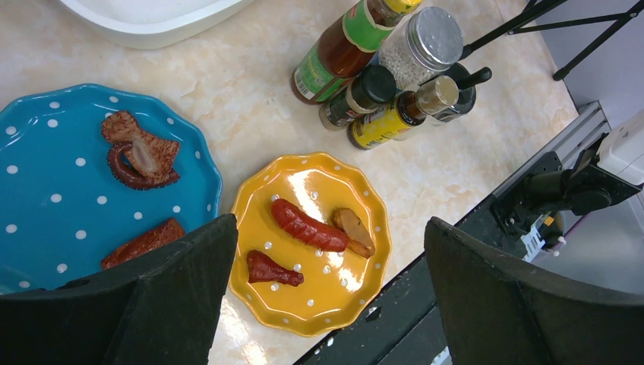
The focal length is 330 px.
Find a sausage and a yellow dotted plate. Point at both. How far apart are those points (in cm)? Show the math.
Sausage: at (320, 236), depth ≈ 34.5 cm
Yellow dotted plate: at (307, 309), depth ≈ 35.8 cm
Gap across the image ≈ 8.4 cm
Depth gap = 35.8 - 34.5 = 1.3 cm
Distance = √(gap across the image² + depth gap²) = √(8.4² + 1.3²) = 8.5 cm
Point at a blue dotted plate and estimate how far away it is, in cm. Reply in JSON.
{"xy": [72, 213], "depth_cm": 28.1}
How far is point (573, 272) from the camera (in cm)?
56.5
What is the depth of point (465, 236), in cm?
11.6
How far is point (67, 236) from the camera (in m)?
0.278
